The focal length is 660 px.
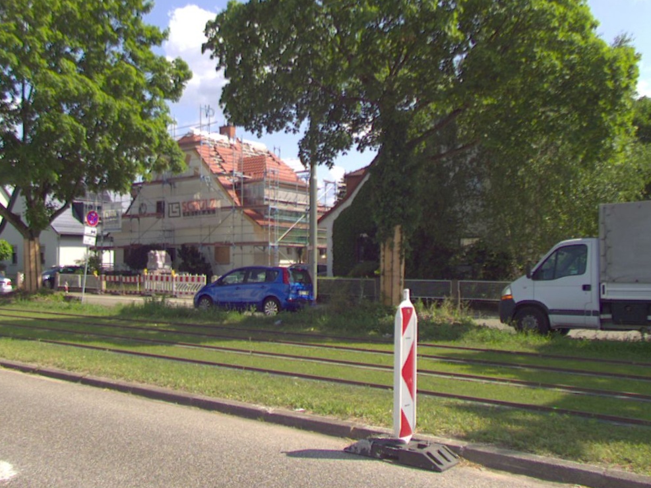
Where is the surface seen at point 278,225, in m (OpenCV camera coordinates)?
(-2.65, -0.94, 35.78)

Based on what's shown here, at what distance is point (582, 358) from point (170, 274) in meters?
28.0

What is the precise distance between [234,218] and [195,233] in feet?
10.7

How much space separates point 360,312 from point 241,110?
618cm

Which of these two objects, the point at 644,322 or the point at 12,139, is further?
the point at 12,139

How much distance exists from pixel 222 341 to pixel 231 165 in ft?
96.4

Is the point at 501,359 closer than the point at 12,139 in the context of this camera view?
Yes

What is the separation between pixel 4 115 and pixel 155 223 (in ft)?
45.4

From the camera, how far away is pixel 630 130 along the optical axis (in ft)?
49.5

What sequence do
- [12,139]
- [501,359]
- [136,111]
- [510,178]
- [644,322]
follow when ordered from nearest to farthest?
[501,359]
[644,322]
[510,178]
[136,111]
[12,139]

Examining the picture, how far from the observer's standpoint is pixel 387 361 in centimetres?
1082

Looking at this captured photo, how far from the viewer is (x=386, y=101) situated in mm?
15600

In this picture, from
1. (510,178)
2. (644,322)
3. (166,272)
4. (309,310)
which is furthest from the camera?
(166,272)

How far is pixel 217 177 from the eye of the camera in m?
37.4

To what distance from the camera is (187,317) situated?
18.2m

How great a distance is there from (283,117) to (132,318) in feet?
24.1

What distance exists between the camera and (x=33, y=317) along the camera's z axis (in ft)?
63.5

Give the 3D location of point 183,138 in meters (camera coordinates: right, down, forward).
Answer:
(-9.21, -6.61, 41.69)

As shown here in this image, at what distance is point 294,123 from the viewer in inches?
761

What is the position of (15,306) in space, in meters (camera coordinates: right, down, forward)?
(-11.45, 2.27, 23.06)

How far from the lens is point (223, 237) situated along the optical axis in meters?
38.3

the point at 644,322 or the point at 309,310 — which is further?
the point at 309,310

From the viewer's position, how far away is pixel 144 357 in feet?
34.9
